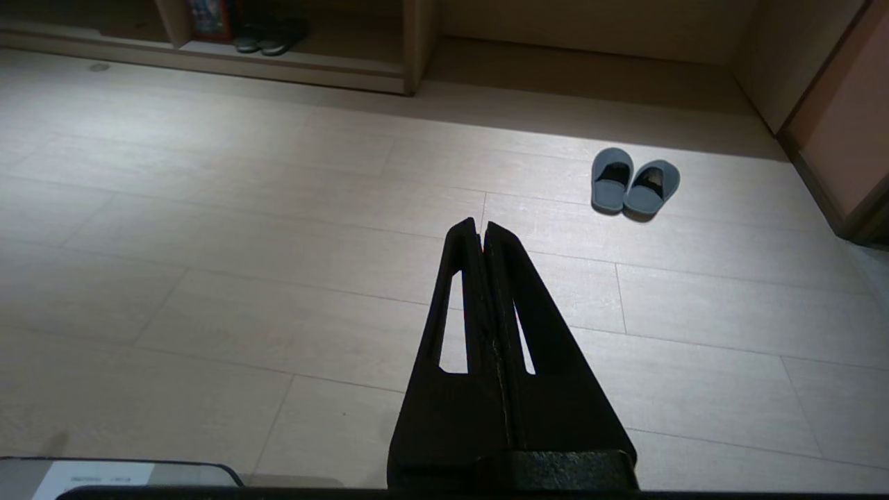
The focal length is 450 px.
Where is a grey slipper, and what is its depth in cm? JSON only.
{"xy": [612, 164], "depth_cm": 118.0}
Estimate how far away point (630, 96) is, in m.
1.55
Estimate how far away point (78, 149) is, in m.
1.19
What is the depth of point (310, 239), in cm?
101.3
